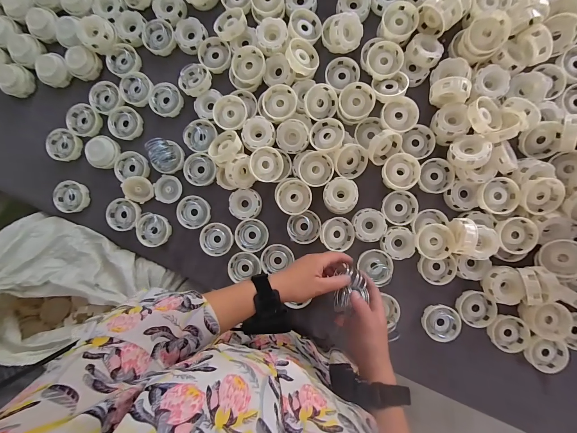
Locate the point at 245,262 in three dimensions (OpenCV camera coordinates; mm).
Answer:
(-88, 93, 548)

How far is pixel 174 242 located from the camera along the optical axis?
0.580 meters

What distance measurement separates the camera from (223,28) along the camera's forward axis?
555 millimetres

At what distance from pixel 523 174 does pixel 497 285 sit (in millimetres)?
204

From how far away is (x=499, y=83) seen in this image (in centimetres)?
48.7

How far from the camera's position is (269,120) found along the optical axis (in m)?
0.535

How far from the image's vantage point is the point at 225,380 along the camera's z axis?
0.242 meters

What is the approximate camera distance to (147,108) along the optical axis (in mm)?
589

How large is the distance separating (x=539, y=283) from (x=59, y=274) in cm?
89.8

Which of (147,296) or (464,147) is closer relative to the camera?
(147,296)

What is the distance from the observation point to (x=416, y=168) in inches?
19.88

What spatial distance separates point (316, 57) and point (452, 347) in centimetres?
63.8

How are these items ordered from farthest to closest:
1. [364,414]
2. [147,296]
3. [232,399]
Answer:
[147,296]
[364,414]
[232,399]

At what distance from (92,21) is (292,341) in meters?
0.781

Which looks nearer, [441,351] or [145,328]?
[145,328]

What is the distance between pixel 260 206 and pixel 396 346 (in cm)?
39.4

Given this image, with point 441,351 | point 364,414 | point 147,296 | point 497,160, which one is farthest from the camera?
point 441,351

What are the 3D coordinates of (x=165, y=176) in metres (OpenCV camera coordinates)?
(-0.263, -0.085, 0.574)

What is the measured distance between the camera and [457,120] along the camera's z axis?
49.9 centimetres

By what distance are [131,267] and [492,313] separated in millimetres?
722

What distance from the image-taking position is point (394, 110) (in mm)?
510

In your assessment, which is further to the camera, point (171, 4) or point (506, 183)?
point (171, 4)

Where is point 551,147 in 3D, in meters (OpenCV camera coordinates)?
(0.487, -0.128, 0.498)
